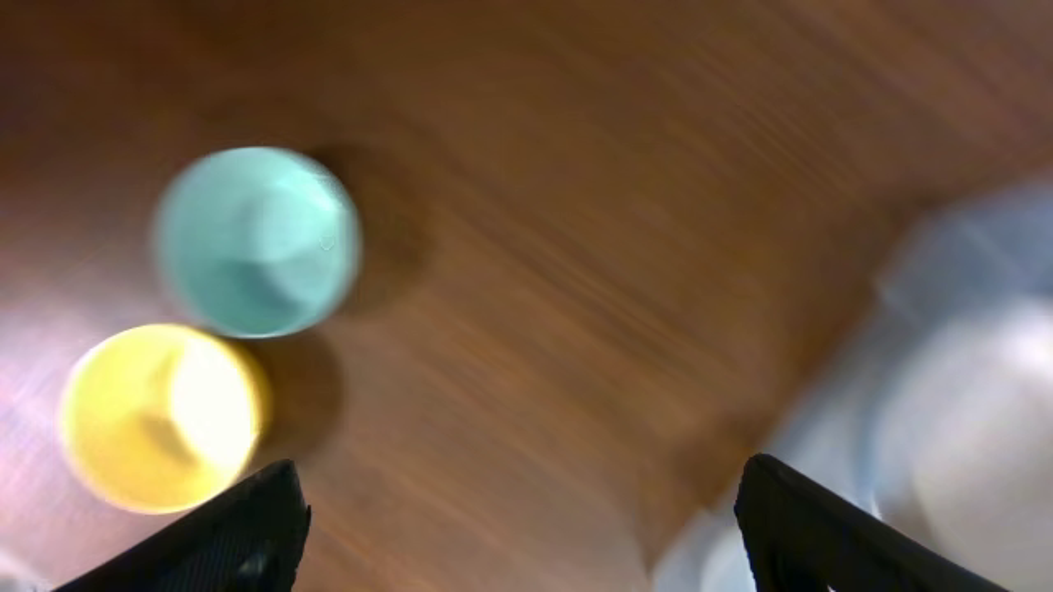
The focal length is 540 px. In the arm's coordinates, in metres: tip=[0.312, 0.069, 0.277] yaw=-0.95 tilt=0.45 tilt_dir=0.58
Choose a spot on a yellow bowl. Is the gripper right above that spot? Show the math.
Yellow bowl: at (162, 418)
Going straight down, the gripper lands at: (518, 343)
Gap right in the image ≈ -0.255 m
Gap up in the image ≈ -0.055 m
Image right, in the arm's axes = (cos(yaw), sin(yaw)) = (cos(-0.95), sin(-0.95)) = (0.582, -0.813)
Image up, in the arm's axes = (-sin(yaw), cos(yaw)) = (0.813, 0.582)
Move = gap right · image right + gap up · image up = -0.255 · (0.582, -0.813) + (-0.055) · (0.813, 0.582) = (-0.193, 0.175) m
New position = tip + move = (0.312, 0.069) + (-0.193, 0.175) = (0.119, 0.244) m
Distance to move = √((-0.193)² + 0.175²) = 0.261 m
Lined up (within 0.02 m)? 0.261 ≥ 0.02, so no
